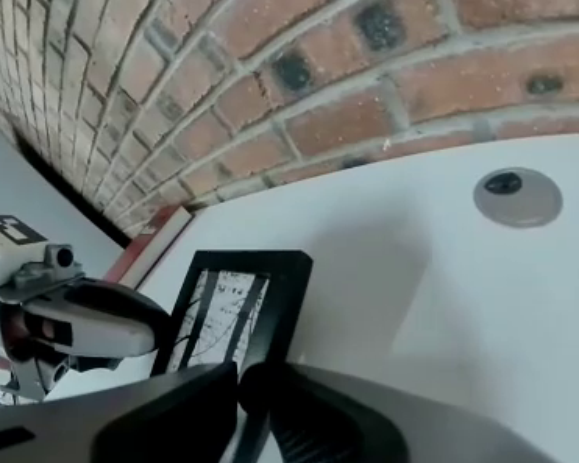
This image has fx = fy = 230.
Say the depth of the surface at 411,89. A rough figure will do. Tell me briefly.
It's 17 centimetres away.
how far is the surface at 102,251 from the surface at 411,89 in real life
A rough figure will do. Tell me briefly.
Straight line: 107 centimetres.
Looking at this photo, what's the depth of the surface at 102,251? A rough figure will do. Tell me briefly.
That's 78 centimetres.
